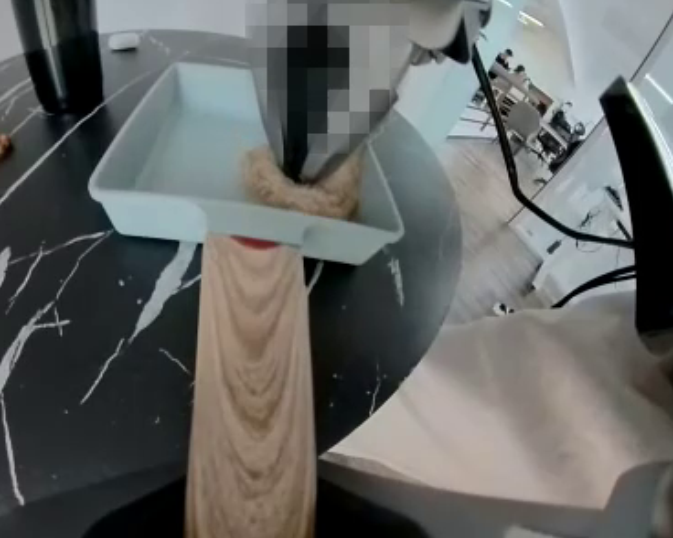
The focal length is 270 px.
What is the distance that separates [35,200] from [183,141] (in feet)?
0.381

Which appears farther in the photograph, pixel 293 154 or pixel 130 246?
pixel 293 154

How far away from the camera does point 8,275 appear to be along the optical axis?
77mm

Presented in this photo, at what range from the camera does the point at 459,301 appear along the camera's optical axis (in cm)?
135.8

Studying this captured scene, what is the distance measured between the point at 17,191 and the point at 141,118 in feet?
0.330

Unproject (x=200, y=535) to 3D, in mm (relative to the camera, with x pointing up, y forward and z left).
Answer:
(-73, 48, 32)

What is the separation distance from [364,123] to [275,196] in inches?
2.53

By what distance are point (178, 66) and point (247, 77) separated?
0.205 feet

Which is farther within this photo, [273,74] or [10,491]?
[273,74]

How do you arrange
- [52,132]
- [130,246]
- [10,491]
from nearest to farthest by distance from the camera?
[10,491]
[130,246]
[52,132]

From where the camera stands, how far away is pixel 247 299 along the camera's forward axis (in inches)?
3.62

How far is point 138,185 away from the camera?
0.141 m

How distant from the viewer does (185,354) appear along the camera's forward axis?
3.99 inches

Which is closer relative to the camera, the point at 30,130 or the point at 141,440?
the point at 141,440

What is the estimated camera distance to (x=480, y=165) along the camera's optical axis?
2622 mm

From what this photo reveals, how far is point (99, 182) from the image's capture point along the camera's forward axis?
0.100m

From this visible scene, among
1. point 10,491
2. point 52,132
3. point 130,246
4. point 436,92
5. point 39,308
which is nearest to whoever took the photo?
point 10,491

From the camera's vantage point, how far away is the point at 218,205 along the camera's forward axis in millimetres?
117

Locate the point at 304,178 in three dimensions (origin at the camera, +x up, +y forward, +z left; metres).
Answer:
(0.057, 0.174, 0.018)

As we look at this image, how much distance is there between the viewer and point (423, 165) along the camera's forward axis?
0.316 metres

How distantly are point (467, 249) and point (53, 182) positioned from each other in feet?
5.851

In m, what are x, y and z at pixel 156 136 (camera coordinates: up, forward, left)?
(0.107, 0.172, 0.125)

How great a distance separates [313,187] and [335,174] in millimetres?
16
